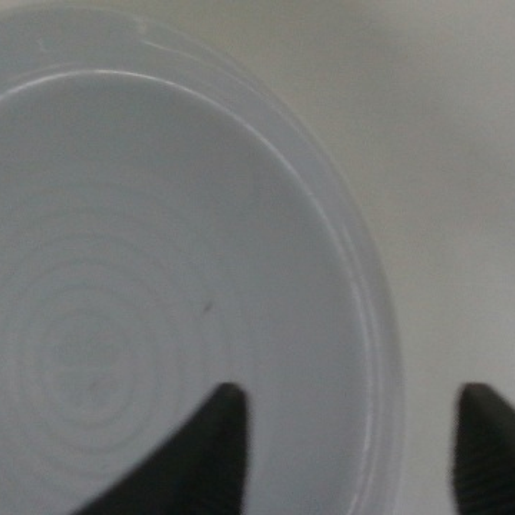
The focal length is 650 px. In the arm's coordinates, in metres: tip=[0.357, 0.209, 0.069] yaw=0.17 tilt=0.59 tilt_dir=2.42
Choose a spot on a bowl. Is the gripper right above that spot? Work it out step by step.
Bowl: at (87, 315)
Spot straight below the gripper: (424, 397)
Gap right in the image ≈ -0.093 m
Gap up in the image ≈ 0.021 m
Image right, in the arm's axes = (cos(yaw), sin(yaw)) = (cos(0.17), sin(0.17)) = (0.986, 0.169)
Image up, in the arm's axes = (-sin(yaw), cos(yaw)) = (-0.169, 0.986)
Move = gap right × image right + gap up × image up = -0.093 × (0.986, 0.169) + 0.021 × (-0.169, 0.986) = (-0.095, 0.005) m
New position = tip + move = (0.357, 0.209) + (-0.095, 0.005) = (0.262, 0.214) m
Distance to move = √((-0.095)² + 0.005²) = 0.095 m
Lined up (within 0.02 m)? 0.095 ≥ 0.02, so no
